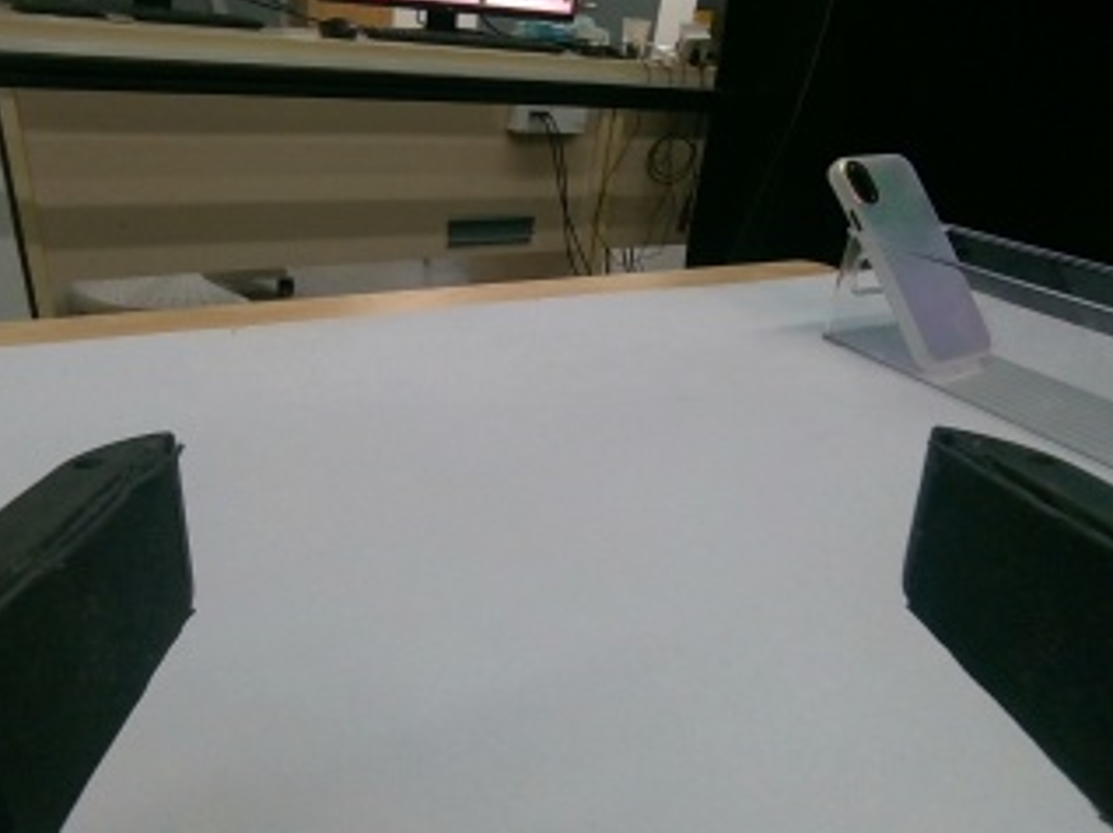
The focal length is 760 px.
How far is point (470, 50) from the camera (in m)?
1.373
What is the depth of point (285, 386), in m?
0.381
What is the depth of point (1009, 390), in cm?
44.8
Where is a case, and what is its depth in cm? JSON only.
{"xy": [908, 260], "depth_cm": 46.0}
